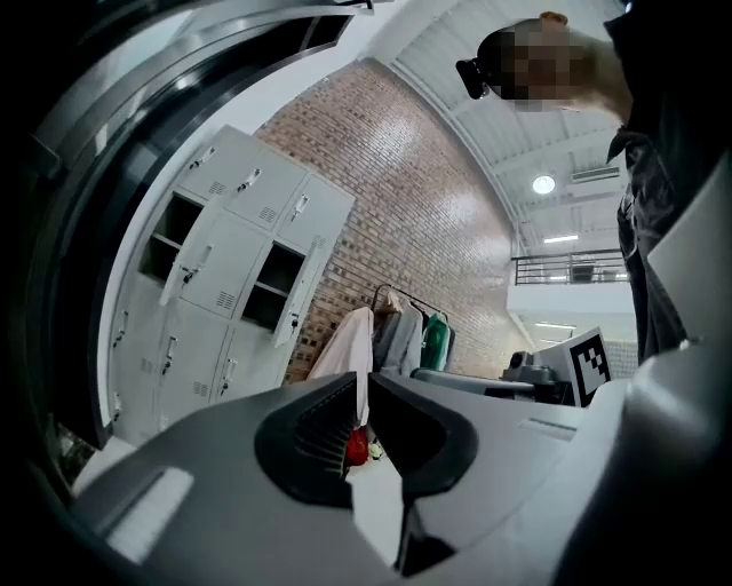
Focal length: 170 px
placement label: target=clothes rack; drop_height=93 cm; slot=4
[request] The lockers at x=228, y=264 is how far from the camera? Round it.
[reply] 66 centimetres
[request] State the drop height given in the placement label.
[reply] 93 cm
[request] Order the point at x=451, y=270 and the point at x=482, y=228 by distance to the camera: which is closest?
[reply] the point at x=451, y=270
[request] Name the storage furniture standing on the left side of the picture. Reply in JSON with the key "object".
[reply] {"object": "lockers"}
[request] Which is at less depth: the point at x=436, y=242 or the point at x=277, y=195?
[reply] the point at x=277, y=195
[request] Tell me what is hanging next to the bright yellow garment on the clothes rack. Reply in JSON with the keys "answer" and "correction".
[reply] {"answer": null, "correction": "There is no bright yellow garment on the rack; the brightly coloured one is green, and it hangs near grey clothes."}
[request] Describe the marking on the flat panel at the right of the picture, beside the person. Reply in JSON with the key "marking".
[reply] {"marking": "black square with a white blocky pattern, like a fiducial marker"}
